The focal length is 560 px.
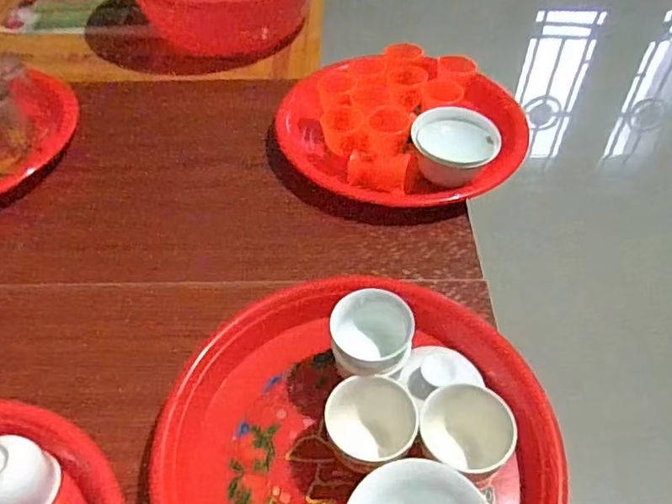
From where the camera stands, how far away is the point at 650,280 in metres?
1.52

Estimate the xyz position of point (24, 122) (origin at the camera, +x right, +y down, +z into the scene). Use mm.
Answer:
(-323, -134, 578)

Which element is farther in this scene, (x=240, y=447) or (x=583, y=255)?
(x=583, y=255)

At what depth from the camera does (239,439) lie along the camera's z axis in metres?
0.38

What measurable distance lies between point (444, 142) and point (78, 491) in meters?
0.41

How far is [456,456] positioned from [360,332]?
10.5 cm

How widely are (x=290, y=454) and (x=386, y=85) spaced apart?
1.237 feet

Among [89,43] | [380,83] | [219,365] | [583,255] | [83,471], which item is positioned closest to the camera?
[83,471]

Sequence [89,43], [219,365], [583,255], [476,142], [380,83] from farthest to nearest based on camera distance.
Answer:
[583,255] > [89,43] > [380,83] > [476,142] > [219,365]

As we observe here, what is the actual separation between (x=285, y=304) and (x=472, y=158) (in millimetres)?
226

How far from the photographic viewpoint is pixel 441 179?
1.759 feet

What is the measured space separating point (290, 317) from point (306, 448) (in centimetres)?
9.9

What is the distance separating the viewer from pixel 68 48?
0.82m

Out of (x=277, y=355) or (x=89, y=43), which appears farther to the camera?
(x=89, y=43)

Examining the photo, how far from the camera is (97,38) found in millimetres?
857

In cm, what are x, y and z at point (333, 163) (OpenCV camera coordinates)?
(-0.3, -8.7, 54.5)

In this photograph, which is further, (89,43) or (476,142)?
(89,43)

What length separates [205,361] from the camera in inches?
15.85

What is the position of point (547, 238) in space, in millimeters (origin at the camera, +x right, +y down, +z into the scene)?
(667, -41, 1756)

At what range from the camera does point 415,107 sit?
55.0 centimetres

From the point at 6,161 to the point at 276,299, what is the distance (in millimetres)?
356

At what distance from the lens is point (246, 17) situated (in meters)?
0.86

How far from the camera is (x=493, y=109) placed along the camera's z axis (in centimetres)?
57.3
